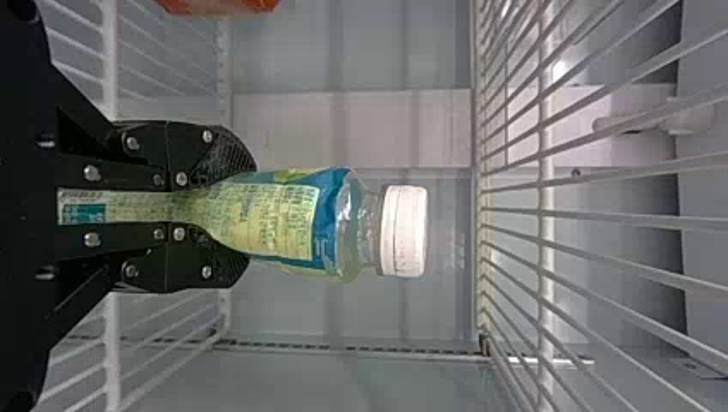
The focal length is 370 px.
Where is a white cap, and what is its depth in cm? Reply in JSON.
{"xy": [402, 236], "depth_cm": 15.0}
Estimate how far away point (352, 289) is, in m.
0.431
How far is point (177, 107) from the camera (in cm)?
42.0
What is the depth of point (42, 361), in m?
0.089
